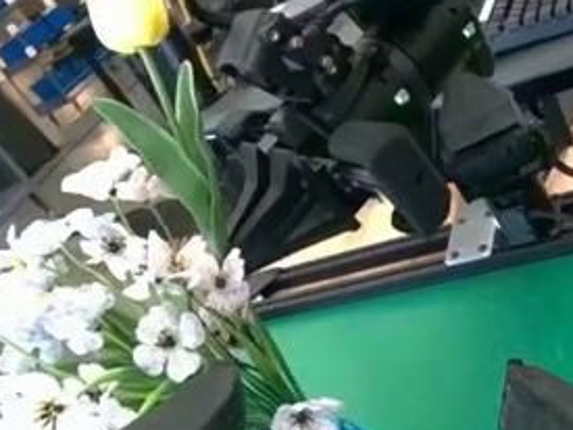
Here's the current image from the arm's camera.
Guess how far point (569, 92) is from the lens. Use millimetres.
Around 2124 mm
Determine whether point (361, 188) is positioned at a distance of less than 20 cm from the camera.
Nope
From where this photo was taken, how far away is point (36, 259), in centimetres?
Around 32.7 cm
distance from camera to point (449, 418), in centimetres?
Around 54.9 cm
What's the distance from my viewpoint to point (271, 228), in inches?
Around 14.8 in
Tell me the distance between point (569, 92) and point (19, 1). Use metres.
Around 4.812 m
